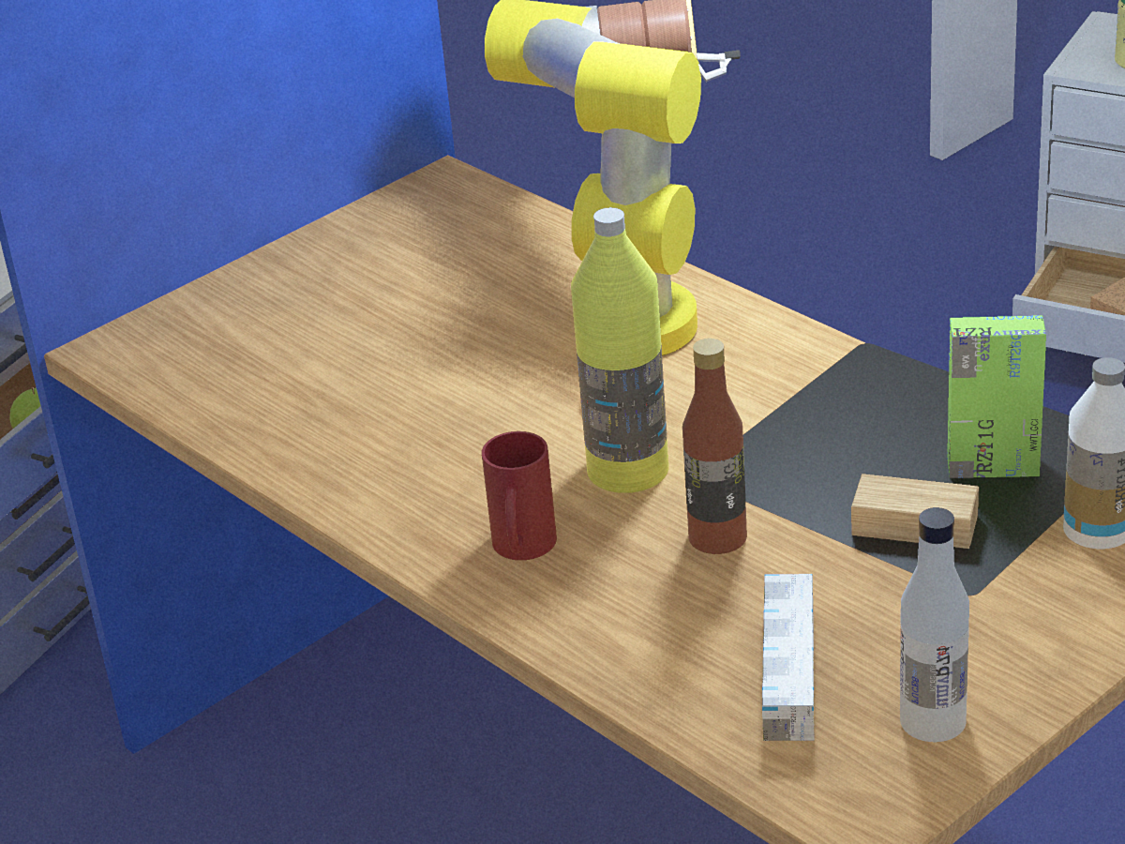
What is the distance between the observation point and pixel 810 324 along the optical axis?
2.676 meters

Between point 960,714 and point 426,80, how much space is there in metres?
1.300

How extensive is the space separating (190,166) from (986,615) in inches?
45.41

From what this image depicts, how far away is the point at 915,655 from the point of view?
2.032 metres

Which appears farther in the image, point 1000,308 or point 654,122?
point 1000,308

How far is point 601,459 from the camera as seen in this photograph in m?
2.417

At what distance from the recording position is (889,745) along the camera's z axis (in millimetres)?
2081

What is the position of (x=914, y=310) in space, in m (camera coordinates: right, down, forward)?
(0.593, -0.187, 3.876)

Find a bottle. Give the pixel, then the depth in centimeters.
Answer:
[620,361], 233.7 centimeters

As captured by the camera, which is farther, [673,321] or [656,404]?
[673,321]

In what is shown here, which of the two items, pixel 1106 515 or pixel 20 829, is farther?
pixel 20 829

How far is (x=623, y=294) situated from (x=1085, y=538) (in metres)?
0.520

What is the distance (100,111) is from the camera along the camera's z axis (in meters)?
2.679

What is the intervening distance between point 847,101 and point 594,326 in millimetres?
2334

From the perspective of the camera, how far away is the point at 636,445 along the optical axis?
2398 millimetres

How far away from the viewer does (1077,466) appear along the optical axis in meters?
2.252

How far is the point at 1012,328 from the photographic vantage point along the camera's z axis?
231.2cm

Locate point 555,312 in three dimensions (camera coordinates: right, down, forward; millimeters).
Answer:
(-8, -130, 2742)
